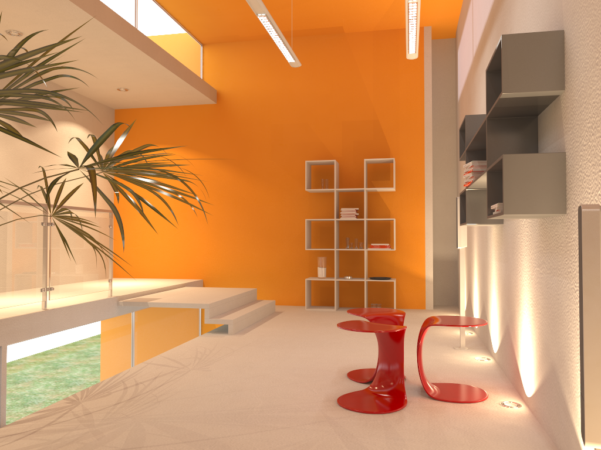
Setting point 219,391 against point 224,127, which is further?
point 224,127

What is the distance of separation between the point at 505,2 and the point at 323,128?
13.0ft

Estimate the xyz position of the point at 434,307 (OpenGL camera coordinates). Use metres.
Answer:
(1.85, -1.14, -7.22)

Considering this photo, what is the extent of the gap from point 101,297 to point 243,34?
13.8 feet

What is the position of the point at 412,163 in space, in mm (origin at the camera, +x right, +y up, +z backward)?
(1522, 835, -7087)

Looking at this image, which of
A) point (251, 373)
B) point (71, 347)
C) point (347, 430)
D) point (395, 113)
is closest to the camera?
point (347, 430)

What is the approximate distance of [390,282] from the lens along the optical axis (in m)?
7.11

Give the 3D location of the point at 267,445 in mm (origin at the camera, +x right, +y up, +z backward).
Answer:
(-153, -1016, -2398)

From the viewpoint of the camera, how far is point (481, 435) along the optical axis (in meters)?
2.52

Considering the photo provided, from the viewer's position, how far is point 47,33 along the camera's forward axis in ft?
16.6

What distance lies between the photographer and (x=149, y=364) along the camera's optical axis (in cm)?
394

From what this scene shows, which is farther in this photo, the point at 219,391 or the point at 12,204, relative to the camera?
the point at 12,204

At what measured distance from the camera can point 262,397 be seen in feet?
10.2

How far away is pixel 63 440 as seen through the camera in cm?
245

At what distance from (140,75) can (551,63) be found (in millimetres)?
5247

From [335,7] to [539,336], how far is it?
5.12 metres

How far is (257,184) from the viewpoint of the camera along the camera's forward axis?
7531mm

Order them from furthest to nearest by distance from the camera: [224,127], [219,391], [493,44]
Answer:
[224,127] → [493,44] → [219,391]

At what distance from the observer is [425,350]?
444 centimetres

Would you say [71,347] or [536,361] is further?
[71,347]

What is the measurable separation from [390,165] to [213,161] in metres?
2.57

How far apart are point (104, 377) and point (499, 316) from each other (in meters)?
3.83

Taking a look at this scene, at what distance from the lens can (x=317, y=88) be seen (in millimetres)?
7386
